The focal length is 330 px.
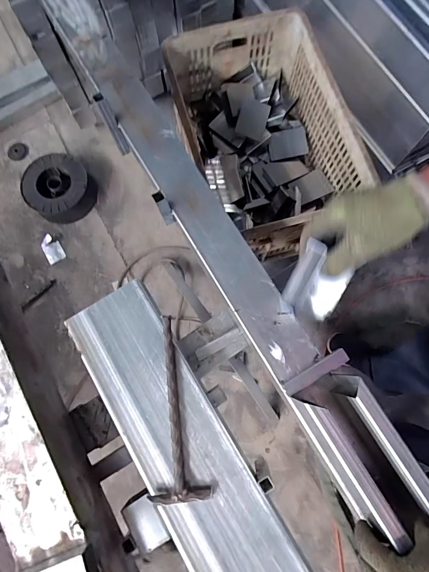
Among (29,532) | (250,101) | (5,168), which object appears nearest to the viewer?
(29,532)

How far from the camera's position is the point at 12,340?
53.5 cm

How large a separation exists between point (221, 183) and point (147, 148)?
0.972 feet

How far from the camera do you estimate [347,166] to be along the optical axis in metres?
0.746

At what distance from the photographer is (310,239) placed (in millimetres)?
415

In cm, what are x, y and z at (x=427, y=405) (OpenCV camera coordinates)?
(77.2, 43.2, 118.0)

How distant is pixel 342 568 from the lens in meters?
1.065

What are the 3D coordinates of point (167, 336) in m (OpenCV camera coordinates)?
(-0.078, 0.083, 0.536)

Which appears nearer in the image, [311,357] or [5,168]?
[311,357]

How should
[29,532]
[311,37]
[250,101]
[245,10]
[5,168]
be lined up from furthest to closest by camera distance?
[5,168] → [245,10] → [250,101] → [311,37] → [29,532]

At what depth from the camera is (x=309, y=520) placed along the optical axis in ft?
3.566

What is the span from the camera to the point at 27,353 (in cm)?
55.1

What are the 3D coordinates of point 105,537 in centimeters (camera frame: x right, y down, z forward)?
(-16.3, 37.6, 48.7)

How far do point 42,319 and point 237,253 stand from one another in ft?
3.237

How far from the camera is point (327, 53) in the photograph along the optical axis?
888 millimetres

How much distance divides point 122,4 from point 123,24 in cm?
5.2

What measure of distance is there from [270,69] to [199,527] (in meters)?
1.059

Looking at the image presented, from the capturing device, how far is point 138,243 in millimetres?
1297

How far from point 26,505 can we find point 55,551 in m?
0.073

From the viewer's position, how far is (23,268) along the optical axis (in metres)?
1.261

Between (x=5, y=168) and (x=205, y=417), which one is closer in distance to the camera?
(x=205, y=417)

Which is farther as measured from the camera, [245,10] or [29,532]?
[245,10]

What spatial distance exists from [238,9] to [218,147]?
76.6 cm
